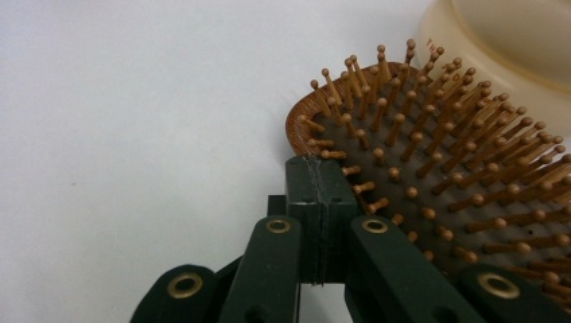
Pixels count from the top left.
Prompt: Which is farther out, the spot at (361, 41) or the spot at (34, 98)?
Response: The spot at (361, 41).

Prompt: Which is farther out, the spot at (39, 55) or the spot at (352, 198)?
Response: The spot at (39, 55).

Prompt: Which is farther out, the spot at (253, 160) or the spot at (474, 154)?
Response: The spot at (253, 160).

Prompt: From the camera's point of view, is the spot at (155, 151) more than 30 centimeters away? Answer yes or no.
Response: No.

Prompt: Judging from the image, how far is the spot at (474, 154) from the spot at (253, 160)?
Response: 8.2 centimeters.

